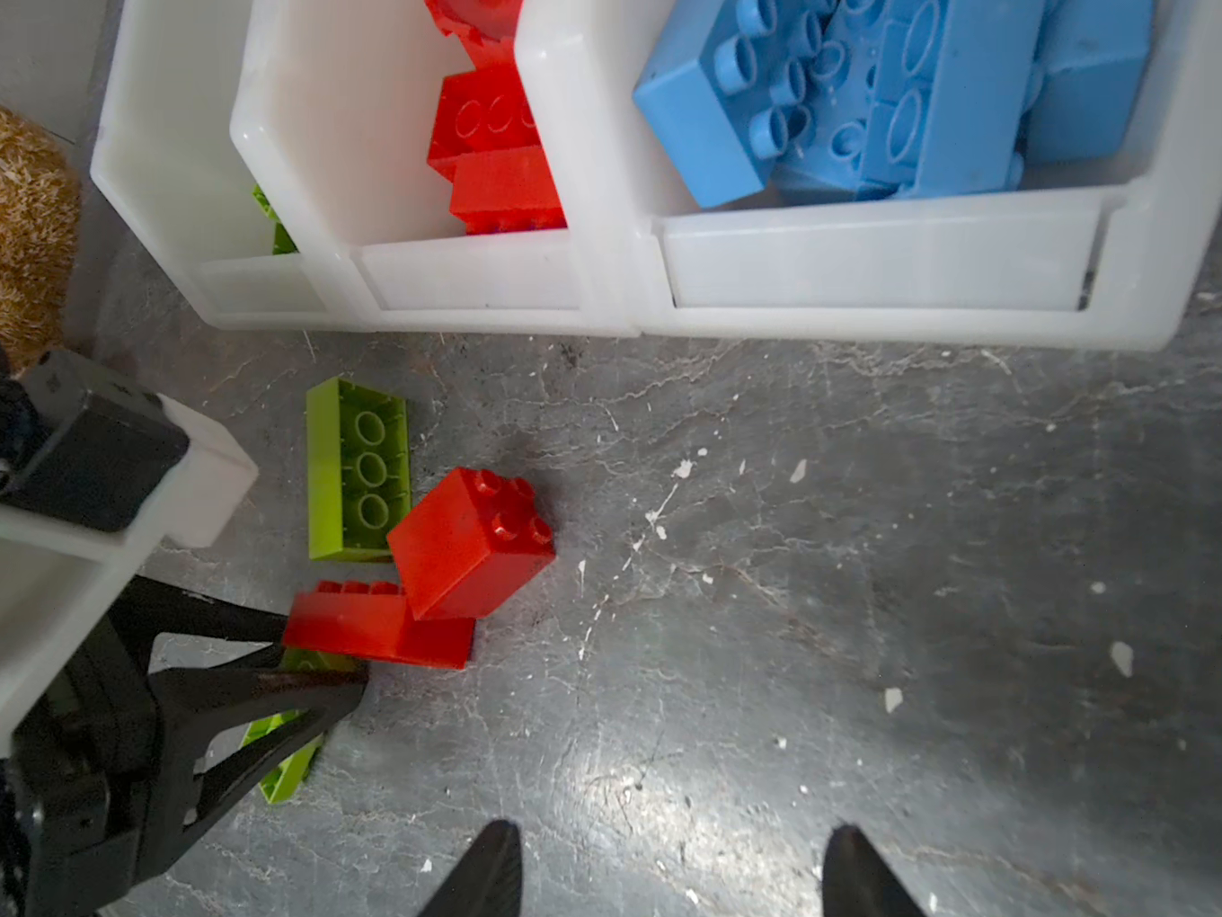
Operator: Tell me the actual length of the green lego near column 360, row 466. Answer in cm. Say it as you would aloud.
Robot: Seven centimetres.
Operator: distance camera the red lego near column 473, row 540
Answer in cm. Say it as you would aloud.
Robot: Nineteen centimetres.
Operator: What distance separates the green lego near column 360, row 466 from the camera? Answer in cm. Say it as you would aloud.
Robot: Twenty-four centimetres.
